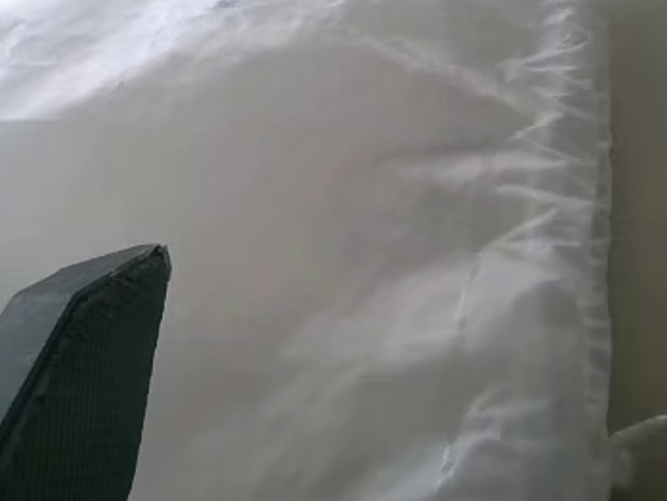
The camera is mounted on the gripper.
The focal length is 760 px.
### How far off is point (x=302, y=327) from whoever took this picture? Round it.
11 cm

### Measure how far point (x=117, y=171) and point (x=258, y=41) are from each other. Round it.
4 cm

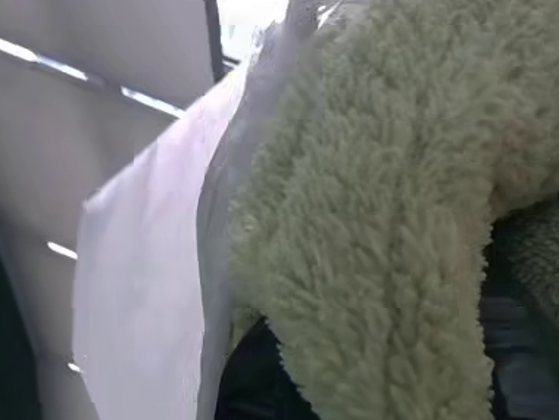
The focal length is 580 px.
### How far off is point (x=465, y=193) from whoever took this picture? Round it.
6 cm

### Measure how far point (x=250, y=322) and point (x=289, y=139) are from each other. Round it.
2 cm

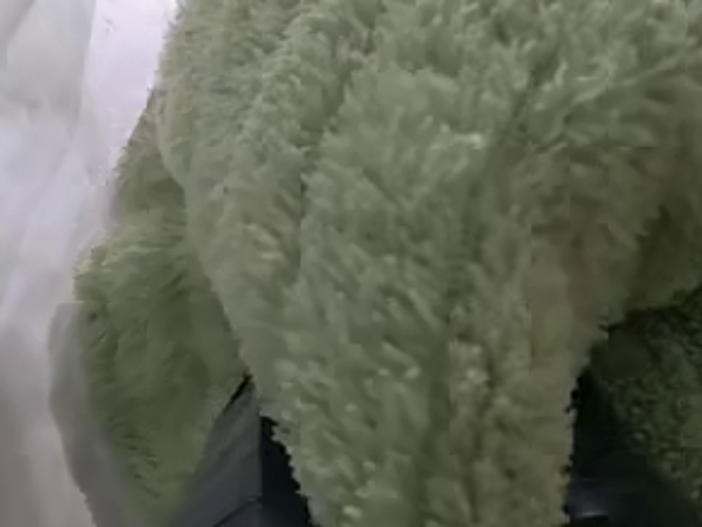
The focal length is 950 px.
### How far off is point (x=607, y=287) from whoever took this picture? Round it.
7 cm

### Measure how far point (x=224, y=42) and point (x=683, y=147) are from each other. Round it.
4 cm

